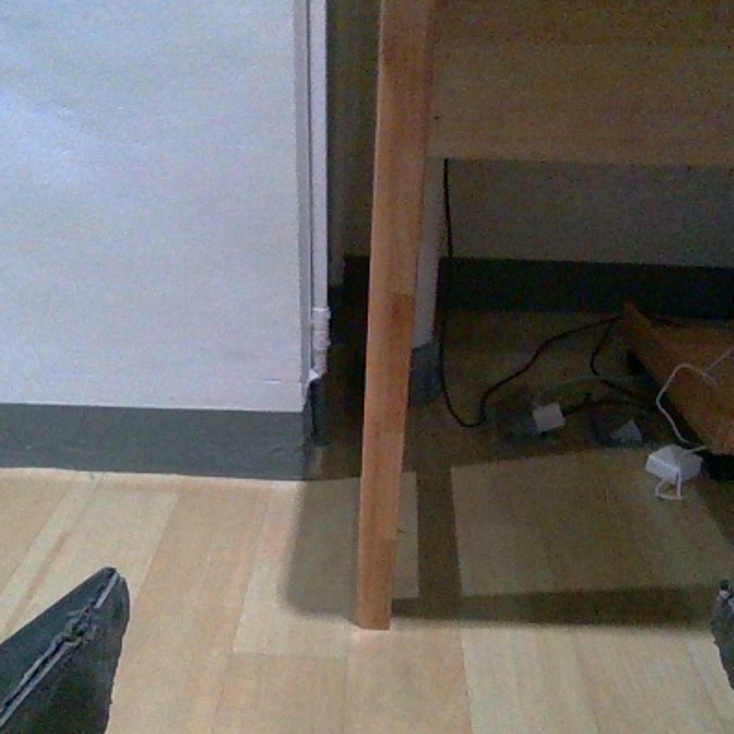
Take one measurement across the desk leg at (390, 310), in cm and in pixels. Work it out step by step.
Real size ≈ 3.9 cm
Edge pixels: (367, 309), (414, 311)
Size in pixels = √((414 - 367)² + (311 - 309)²) = 47 px
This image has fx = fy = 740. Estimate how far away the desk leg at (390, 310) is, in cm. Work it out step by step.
Depth = focal length · real size / size in pixels = 740 · 3.9 / 47 = 61.4 cm
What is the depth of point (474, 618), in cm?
82.6
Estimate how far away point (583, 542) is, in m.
0.95
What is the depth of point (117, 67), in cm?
79.2
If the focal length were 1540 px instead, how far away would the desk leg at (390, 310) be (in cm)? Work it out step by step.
Depth = focal length · real size / size in pixels = 1540 · 3.9 / 47 = 127.8 cm
